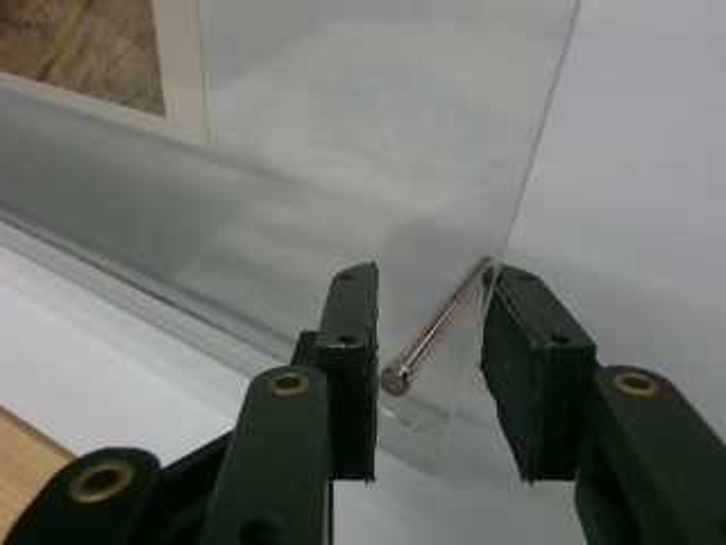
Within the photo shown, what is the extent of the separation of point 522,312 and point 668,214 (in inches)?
4.70

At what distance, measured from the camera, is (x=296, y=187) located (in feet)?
0.586

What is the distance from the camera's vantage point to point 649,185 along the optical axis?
0.576ft

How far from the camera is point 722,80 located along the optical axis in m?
0.201

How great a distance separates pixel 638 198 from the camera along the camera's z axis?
173 mm

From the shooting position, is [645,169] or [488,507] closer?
[488,507]

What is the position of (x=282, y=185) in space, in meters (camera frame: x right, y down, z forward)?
(-0.029, -0.032, 0.180)

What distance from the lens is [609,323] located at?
0.488ft

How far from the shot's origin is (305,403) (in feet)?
0.219

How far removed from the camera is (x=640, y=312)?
5.90 inches

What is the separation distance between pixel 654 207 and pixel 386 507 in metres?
0.136

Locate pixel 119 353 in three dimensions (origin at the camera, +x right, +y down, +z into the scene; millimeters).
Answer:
(-80, 26, 165)

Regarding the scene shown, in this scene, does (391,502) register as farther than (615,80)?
No

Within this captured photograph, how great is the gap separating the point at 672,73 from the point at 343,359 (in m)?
0.215

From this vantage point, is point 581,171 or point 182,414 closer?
point 182,414

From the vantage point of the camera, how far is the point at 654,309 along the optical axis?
150 mm

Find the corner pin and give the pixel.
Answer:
(443, 325)

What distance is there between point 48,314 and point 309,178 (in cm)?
10.3
